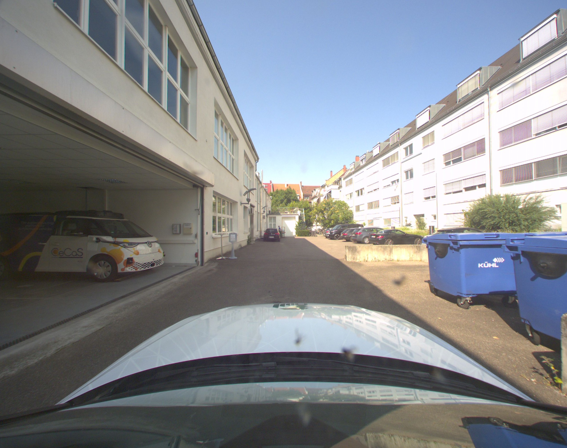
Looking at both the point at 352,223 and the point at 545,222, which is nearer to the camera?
the point at 545,222

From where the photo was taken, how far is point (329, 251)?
13080 mm

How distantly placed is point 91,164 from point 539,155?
24.0m

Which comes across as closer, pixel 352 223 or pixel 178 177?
pixel 178 177

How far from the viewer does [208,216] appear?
910 cm

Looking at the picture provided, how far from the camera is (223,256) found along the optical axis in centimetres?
1010

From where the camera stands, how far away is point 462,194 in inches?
792

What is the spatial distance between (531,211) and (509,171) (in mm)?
6414

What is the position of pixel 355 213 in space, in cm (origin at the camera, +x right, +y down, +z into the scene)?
(1402, -183, 4403)

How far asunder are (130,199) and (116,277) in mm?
3789

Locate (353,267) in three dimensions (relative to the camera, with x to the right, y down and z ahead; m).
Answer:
(2.35, 1.59, 7.58)

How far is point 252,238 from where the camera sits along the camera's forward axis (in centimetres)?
2106

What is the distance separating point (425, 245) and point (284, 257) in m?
6.33

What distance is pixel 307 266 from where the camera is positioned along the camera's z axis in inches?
314

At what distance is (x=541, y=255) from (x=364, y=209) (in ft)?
129

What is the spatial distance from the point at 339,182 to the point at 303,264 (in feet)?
162

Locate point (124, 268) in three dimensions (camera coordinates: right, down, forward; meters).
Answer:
(-4.59, 1.27, 5.97)

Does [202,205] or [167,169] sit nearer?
[167,169]

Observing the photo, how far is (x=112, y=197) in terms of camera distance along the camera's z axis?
8.51m

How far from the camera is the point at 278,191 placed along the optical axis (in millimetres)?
71237

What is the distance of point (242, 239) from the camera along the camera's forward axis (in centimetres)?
1586

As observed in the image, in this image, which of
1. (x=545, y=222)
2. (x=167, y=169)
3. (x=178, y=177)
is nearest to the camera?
(x=167, y=169)

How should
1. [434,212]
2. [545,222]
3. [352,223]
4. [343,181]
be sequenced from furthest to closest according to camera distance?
1. [343,181]
2. [352,223]
3. [434,212]
4. [545,222]
